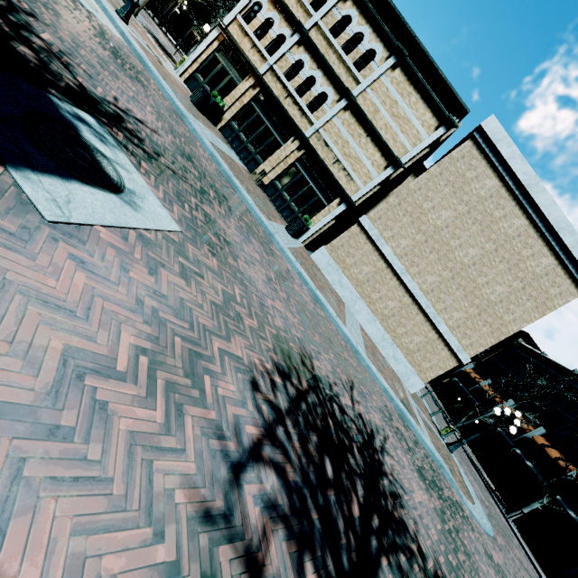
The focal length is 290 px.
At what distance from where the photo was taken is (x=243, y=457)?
2570 millimetres

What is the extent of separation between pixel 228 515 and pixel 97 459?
3.45ft

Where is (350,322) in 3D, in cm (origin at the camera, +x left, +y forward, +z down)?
(-272, 1272, 149)

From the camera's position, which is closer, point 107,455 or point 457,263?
point 107,455

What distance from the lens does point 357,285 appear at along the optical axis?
51.0 ft

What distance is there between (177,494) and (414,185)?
15.6 metres

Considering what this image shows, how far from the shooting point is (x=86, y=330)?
2.05m

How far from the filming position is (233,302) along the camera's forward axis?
4.35 meters

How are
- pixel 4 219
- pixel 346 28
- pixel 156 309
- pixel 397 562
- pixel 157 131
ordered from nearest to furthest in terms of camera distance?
pixel 4 219, pixel 156 309, pixel 397 562, pixel 157 131, pixel 346 28

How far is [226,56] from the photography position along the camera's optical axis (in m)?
15.1

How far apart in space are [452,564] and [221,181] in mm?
10432

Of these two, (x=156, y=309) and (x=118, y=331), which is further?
(x=156, y=309)

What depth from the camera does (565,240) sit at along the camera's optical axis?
13.3 meters

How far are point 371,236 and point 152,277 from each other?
13.4 meters

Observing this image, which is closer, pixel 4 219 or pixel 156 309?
pixel 4 219

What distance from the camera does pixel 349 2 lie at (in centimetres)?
1357

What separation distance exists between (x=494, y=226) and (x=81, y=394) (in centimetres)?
1698

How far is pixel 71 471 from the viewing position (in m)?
1.49

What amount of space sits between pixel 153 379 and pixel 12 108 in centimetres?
301

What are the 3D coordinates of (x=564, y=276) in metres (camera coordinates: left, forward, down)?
(-13.13, 13.80, -0.58)

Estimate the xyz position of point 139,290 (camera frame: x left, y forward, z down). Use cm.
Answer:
(143, 277, 1)

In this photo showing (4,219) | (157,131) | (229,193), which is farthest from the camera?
(229,193)

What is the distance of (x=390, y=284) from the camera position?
15.2 metres
